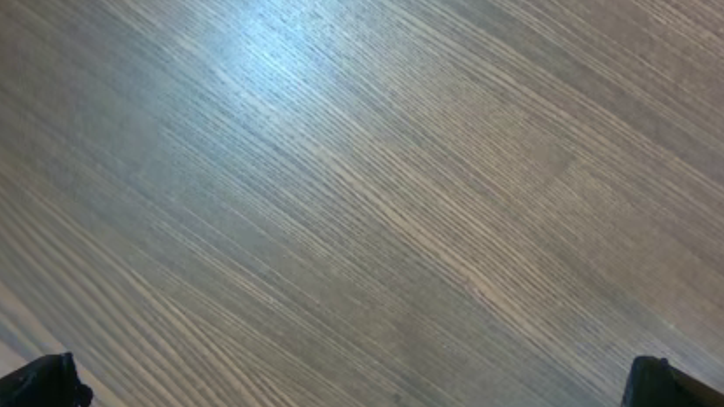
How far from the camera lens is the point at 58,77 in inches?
13.85

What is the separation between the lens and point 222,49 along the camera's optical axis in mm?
343

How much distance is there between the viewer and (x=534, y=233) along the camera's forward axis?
33.6 centimetres

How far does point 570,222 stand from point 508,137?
62 millimetres

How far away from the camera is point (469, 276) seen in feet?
1.118

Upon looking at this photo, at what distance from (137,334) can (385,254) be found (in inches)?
6.52

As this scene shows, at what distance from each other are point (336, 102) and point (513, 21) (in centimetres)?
11.4

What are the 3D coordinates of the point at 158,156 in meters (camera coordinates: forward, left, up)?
(0.350, 0.127, 0.029)

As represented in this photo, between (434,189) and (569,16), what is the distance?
0.416ft

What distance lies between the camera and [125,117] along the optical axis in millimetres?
350

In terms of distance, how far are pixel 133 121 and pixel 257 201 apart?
9.3cm

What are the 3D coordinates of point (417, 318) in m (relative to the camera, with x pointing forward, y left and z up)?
(0.345, -0.033, -0.069)

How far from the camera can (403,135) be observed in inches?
13.30

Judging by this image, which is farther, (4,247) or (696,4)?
(4,247)

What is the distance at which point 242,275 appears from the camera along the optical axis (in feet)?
1.152

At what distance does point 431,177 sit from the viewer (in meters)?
0.338

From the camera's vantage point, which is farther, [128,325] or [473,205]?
[128,325]

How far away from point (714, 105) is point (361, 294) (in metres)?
0.232

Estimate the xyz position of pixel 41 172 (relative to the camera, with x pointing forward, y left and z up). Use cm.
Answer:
(35.7, 20.5, 2.0)

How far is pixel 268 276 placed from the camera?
350mm

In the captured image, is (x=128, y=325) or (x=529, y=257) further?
(x=128, y=325)
